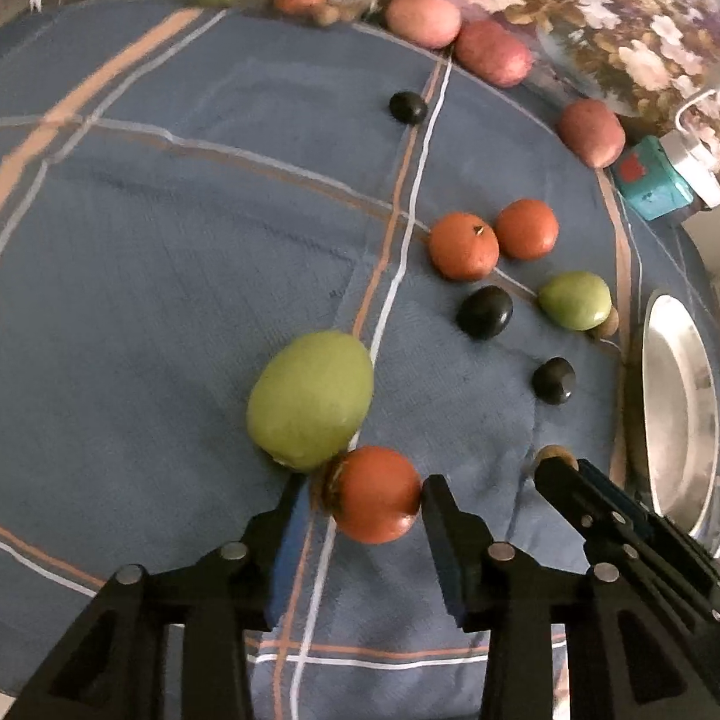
Query: Tearing strips off a print of this image starting at its bottom, which of the orange fruit at column 462, row 242 or the green fruit at column 309, row 400 is torn away first?
Result: the green fruit
Query: Would the green fruit at column 309, row 400 have to move rightward in the image to sit directly above or below the orange fruit at column 462, row 242?
Result: yes
Query: Nudge the orange fruit at column 462, row 242 a little leftward in the picture: are the green fruit at column 309, row 400 and the orange fruit at column 462, row 242 then closer together or further apart?
Result: closer together
Query: Suppose a haze effect is added that grows stronger toward the bottom of the picture; which of the green fruit at column 309, row 400 or the orange fruit at column 462, row 242 looks hazier?
Result: the green fruit
